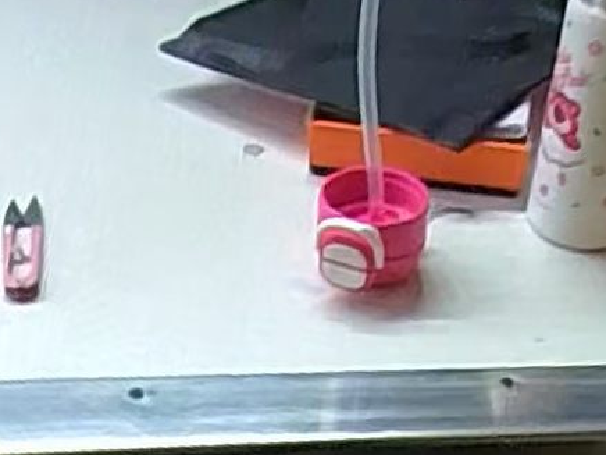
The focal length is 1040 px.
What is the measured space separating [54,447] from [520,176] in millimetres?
359

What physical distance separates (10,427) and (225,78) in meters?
0.34

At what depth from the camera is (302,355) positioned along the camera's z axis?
0.58m

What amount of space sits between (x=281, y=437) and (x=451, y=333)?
0.410 ft

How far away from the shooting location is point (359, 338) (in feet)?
1.93

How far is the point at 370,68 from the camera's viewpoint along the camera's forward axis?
0.65 metres

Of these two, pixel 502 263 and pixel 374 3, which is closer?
pixel 374 3

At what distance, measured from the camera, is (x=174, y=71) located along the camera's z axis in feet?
2.65

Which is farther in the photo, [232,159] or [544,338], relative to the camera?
[232,159]

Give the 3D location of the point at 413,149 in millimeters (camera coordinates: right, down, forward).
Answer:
(75, -53, 702)

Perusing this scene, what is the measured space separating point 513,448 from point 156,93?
1.334ft

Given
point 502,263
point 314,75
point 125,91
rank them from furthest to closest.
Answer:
point 125,91 → point 314,75 → point 502,263

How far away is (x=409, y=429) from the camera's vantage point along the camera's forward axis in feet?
1.76

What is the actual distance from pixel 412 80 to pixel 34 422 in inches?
15.89

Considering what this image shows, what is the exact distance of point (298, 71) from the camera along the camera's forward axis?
2.503ft

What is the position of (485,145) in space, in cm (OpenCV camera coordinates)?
(12.5, -5.6, 70.6)

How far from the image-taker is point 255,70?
0.78 metres

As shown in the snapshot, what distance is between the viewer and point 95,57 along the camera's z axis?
862mm

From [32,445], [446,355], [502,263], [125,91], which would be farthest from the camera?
[125,91]

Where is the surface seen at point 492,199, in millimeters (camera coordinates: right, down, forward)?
(132, -20, 718)

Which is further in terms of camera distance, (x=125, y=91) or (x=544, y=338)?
(x=125, y=91)

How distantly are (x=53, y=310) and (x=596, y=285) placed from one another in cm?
33.1

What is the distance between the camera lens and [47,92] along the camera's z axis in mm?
863
